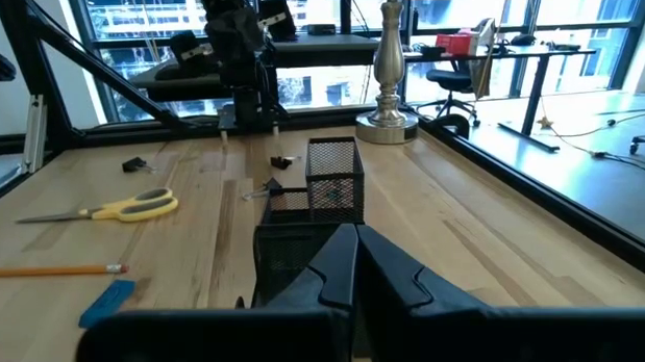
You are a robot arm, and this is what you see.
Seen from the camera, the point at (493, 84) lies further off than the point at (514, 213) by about 11.5 ft.
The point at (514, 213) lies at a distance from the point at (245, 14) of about 1.5 ft.
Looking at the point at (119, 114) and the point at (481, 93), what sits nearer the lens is the point at (119, 114).
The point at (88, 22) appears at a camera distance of 9.9 ft.
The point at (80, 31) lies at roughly 9.7 ft from the camera.
